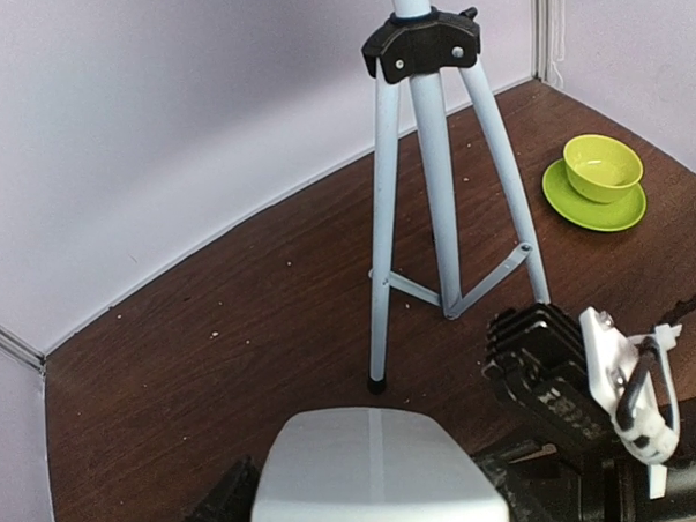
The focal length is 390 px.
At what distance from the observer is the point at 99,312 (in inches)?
23.08

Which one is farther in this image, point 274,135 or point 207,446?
point 274,135

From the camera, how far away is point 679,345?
0.310m

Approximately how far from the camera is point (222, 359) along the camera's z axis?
46.1 centimetres

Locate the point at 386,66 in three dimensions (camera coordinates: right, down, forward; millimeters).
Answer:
(18, -98, 179)

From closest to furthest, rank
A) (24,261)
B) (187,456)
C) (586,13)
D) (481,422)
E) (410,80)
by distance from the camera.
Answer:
(410,80), (481,422), (187,456), (24,261), (586,13)

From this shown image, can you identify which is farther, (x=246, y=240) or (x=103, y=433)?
(x=246, y=240)

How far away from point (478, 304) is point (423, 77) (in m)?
0.288

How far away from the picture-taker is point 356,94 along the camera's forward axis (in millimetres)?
595

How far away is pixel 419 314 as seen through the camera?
0.430 m

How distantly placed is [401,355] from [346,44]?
454mm

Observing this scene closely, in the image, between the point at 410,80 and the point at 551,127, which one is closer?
the point at 410,80

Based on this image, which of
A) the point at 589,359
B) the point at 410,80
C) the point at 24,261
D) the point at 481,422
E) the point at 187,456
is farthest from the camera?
the point at 24,261

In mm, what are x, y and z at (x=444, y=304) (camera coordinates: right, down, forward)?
(97, 43, 381)

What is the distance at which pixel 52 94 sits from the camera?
1.247ft

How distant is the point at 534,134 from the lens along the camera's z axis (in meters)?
0.574

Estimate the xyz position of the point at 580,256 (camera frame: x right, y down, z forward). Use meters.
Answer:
(0.281, -0.007, 0.415)

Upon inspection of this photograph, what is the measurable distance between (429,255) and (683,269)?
33.7 centimetres

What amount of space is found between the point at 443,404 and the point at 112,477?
42.6cm

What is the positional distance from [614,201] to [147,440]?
26.84 inches

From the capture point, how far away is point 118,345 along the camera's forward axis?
524 millimetres

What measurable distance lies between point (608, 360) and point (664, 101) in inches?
26.83

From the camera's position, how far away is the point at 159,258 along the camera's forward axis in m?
0.613
